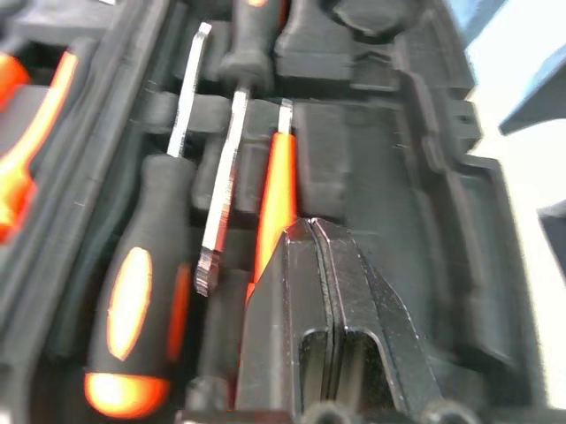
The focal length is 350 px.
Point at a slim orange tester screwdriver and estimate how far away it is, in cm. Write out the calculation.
Location: (276, 199)
Edge pixels: (263, 191), (296, 196)
Size in pixels = √((296 - 263)² + (196 - 191)²) = 33 px
Real size ≈ 1.2 cm
Depth = focal length × real size / size in pixels = 350 × 1.2 / 33 = 12.7 cm
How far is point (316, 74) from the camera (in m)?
0.160
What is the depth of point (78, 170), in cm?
11.7
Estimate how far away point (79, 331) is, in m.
0.099
